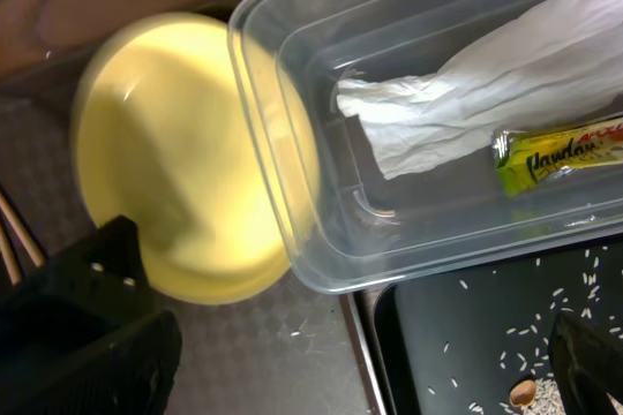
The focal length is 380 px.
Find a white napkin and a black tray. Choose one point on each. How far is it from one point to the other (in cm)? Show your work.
White napkin: pixel (585, 50), depth ≈ 21.1 cm
Black tray: pixel (430, 312), depth ≈ 26.1 cm
Difference in the image plane ≈ 18.2 cm
Depth difference = 26.1 - 21.1 = 5.0 cm
Total distance = sqrt(difference in the image plane^2 + depth difference^2) = sqrt(18.2^2 + 5.0^2) = 18.9 cm
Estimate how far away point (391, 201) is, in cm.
25.3
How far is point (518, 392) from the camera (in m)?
0.255
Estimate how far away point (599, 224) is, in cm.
14.4
